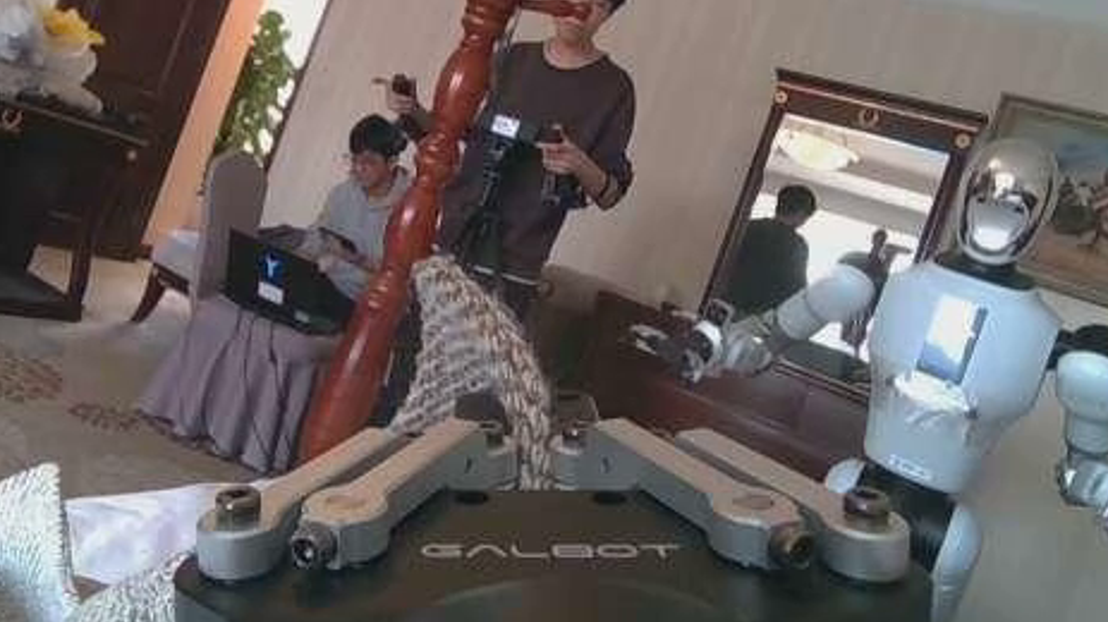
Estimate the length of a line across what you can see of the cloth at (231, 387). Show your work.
True size ~ 40.5 cm
Edges: (212, 440), (258, 317)
Size in the image = sqrt((258 - 212)**2 + (440 - 317)**2) = 131 px
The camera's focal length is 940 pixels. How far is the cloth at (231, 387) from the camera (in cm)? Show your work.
Distance from the camera = focal length * true size / size in the image = 940 * 40.5 / 131 = 290.6 cm
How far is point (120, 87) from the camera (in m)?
5.07
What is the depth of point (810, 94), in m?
3.53
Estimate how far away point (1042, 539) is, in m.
2.95
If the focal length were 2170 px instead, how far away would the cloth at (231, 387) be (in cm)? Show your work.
Distance from the camera = focal length * true size / size in the image = 2170 * 40.5 / 131 = 670.9 cm
